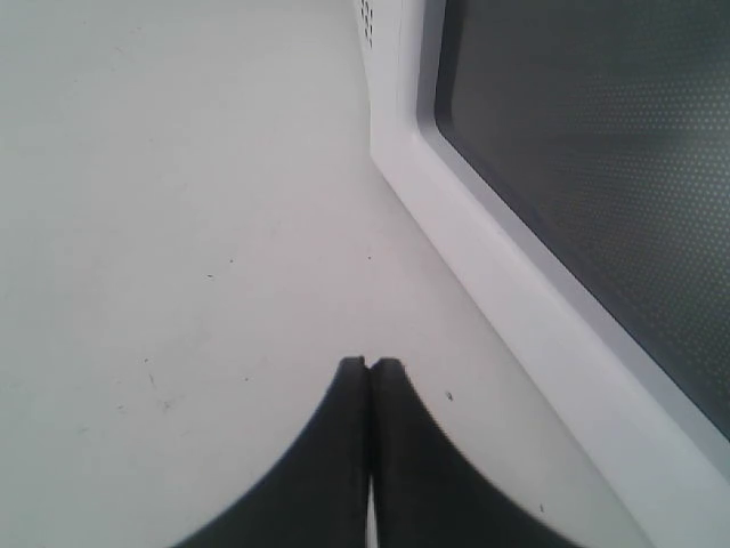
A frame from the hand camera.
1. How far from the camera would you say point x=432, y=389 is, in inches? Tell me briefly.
Point x=432, y=389 sits 10.3in from the camera.
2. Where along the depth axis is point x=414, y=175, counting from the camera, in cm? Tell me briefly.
The estimated depth of point x=414, y=175 from the camera is 31.9cm.
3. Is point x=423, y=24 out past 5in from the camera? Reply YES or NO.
YES
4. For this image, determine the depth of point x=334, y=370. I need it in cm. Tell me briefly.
Looking through the camera, point x=334, y=370 is about 27.0cm away.
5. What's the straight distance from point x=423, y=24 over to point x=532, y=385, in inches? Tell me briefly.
As the crow flies, point x=423, y=24 to point x=532, y=385 is 7.2in.
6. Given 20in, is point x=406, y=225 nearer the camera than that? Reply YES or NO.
YES
